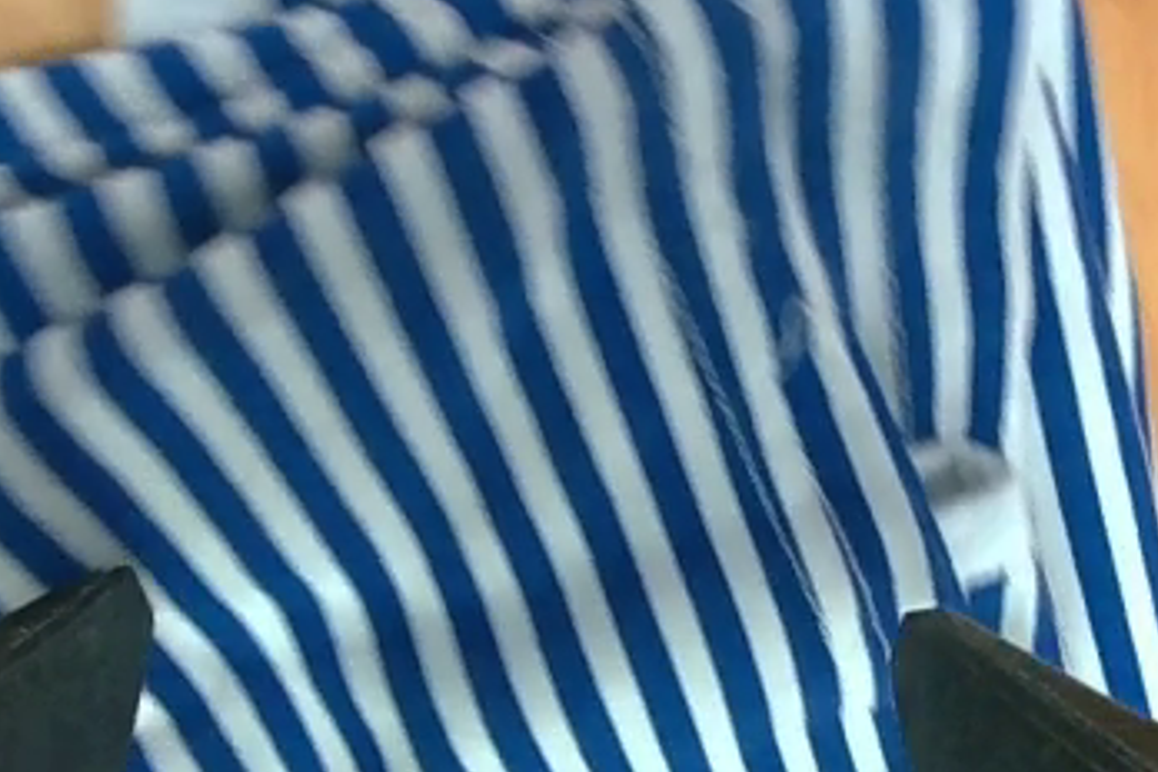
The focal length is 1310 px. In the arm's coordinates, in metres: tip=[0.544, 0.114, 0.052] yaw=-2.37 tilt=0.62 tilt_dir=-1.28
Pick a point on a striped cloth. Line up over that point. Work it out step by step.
Striped cloth: pixel (560, 294)
Where the gripper would land: (458, 546)
Error right in the picture ≈ 0.012 m
Error up in the picture ≈ 0.033 m
Picture right, in the arm's axes = (cos(yaw), sin(yaw)) = (cos(-2.37), sin(-2.37)) = (-0.717, -0.697)
Picture up, in the arm's axes = (-sin(yaw), cos(yaw)) = (0.697, -0.717)
Move = error right × picture right + error up × picture up = 0.012 × (-0.717, -0.697) + 0.033 × (0.697, -0.717) = (0.014, -0.032) m
Goal = tip + move = (0.544, 0.114) + (0.014, -0.032) = (0.558, 0.082) m
Distance to move = √(0.014² + (-0.032)²) = 0.035 m
Lined up to begin with (within 0.02 m)? 0.035 ≥ 0.02, so no
